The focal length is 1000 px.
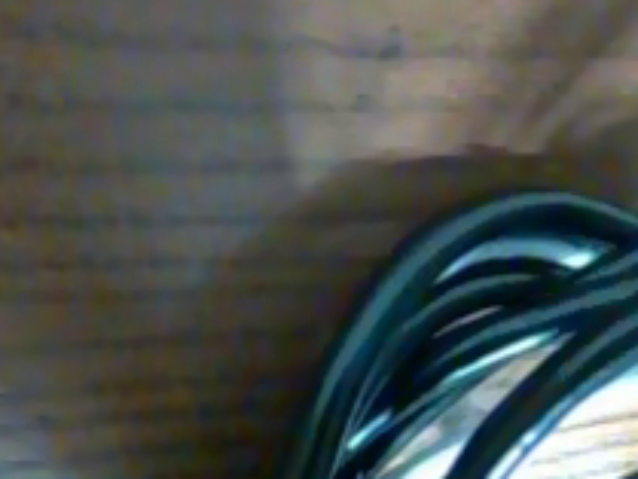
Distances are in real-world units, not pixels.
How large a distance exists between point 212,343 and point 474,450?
26 mm

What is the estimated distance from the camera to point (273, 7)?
0.07m

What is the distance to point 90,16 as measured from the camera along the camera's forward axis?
0.07 meters

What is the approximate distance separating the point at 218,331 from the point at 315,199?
14mm

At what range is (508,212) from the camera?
0.09m

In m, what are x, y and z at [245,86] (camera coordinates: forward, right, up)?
(0.077, -0.006, 0.012)

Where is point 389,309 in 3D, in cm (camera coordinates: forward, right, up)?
(8.9, 0.6, -0.6)

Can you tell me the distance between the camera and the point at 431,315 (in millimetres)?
91

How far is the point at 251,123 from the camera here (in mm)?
79

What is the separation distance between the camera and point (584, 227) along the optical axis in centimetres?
9.4

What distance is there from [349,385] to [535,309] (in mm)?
19

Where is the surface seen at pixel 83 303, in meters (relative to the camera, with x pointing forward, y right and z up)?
(0.079, -0.019, -0.005)

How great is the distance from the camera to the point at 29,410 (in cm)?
8.2

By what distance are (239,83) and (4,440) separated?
0.117 feet

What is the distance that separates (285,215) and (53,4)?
2.7 centimetres

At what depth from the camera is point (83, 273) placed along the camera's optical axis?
0.08 m

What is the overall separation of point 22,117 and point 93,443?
3.1cm

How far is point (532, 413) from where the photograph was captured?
91mm
